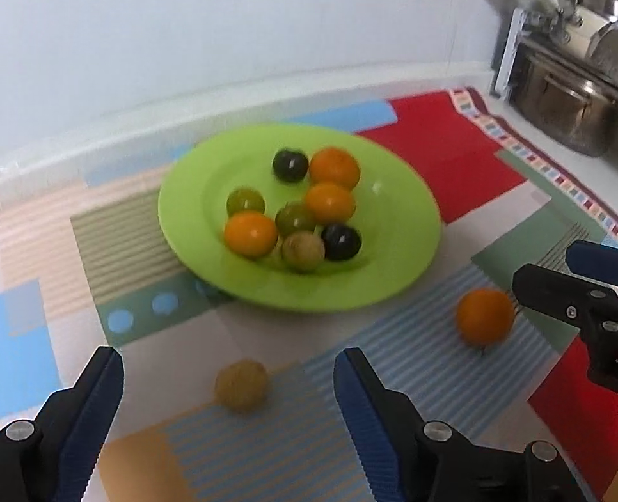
Question: Which sits in front relative to the camera, the surface at <468, 247> or the surface at <347, 98>?
Answer: surface at <468, 247>

Question: Answer this for the image: the surface at <309, 479> closer to the camera than the surface at <7, 159>?
Answer: Yes.

Question: What's the distance to the surface at <348, 125> from the camera position, in metres? Number only.
Answer: 0.414

Question: Tell me the distance from the camera to the surface at <2, 300>. Answer in metres. Number only.
Answer: 0.215

Question: Find the depth of the surface at <224, 298>. Answer in metres. Number only.
Answer: 0.247

